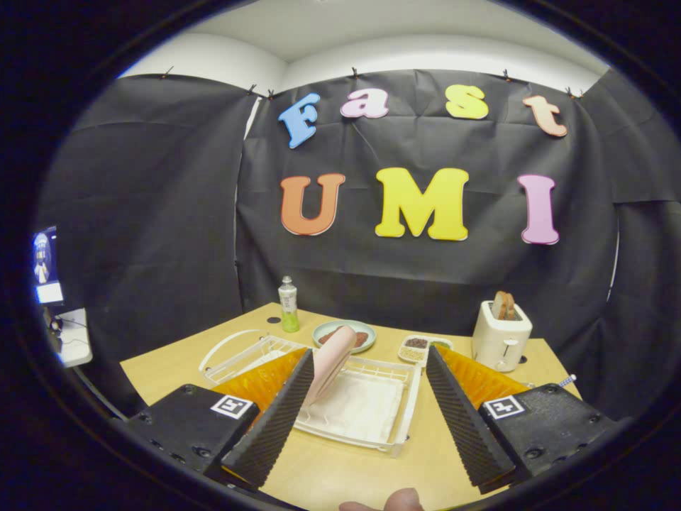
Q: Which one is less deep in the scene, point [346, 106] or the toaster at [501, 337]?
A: toaster at [501, 337]
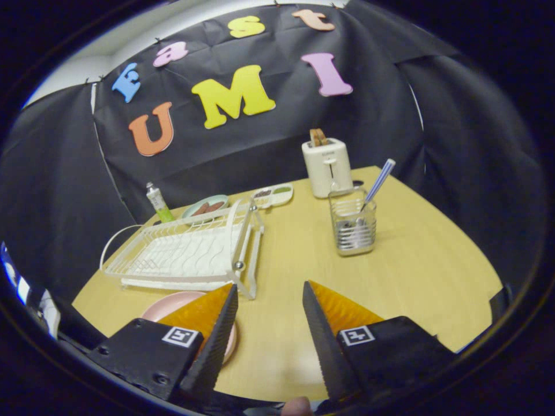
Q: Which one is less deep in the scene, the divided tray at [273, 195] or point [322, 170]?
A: point [322, 170]
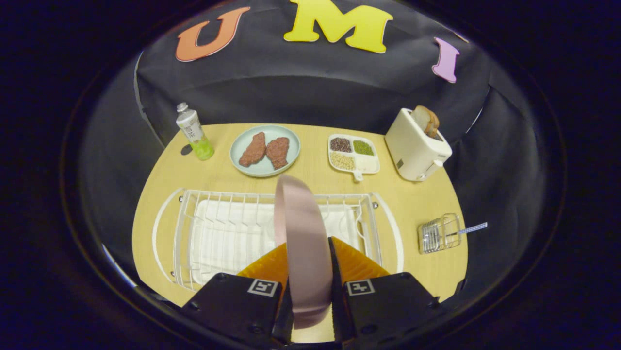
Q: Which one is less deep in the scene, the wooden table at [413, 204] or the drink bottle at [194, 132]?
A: drink bottle
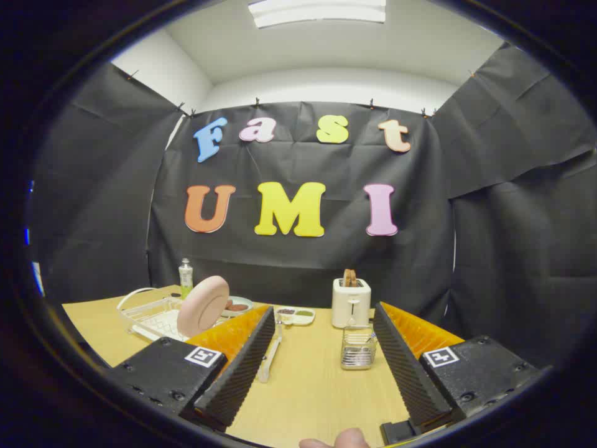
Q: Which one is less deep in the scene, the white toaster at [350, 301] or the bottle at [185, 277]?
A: white toaster
